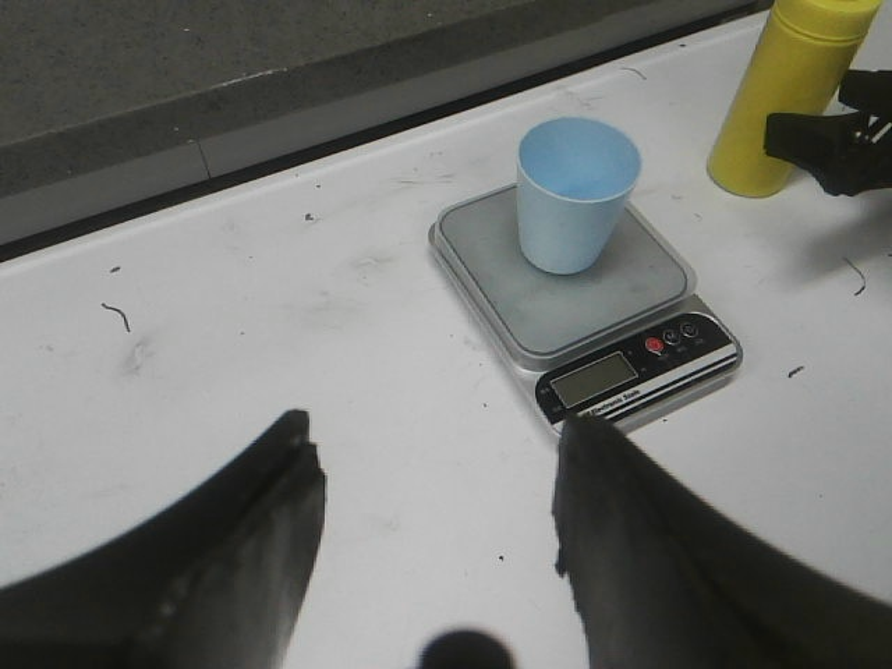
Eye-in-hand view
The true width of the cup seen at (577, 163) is 2.6 inches.
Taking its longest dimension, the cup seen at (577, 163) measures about 3.9 inches.
